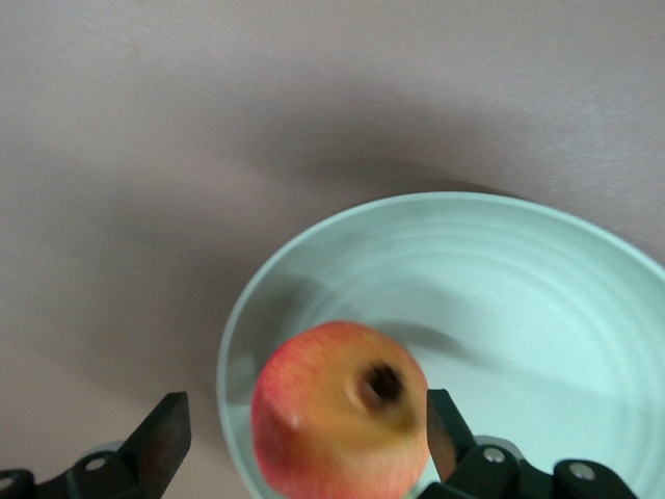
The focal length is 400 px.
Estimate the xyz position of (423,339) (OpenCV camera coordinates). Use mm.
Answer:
(43, 43, 198)

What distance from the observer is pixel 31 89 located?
0.230 meters

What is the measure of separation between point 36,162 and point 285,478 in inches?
9.19

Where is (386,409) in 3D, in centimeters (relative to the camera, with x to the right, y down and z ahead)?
(2.0, 6.2, 15.6)

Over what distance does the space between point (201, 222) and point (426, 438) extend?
0.154m

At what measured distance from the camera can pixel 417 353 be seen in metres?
0.201

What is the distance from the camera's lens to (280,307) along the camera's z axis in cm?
20.7

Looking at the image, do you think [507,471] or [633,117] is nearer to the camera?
[507,471]

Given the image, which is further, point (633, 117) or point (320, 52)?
point (320, 52)

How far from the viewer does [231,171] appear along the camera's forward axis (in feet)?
0.681

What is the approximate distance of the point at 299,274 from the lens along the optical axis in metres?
0.197

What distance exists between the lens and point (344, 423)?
150 mm

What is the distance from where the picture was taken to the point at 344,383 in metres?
0.157

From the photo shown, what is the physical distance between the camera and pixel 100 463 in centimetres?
10.3

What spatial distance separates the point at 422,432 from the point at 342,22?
176 millimetres

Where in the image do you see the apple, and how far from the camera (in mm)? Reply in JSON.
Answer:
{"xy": [341, 412], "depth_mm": 152}

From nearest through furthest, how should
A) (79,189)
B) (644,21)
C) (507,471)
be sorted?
(507,471), (644,21), (79,189)

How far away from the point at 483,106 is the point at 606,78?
0.148 ft
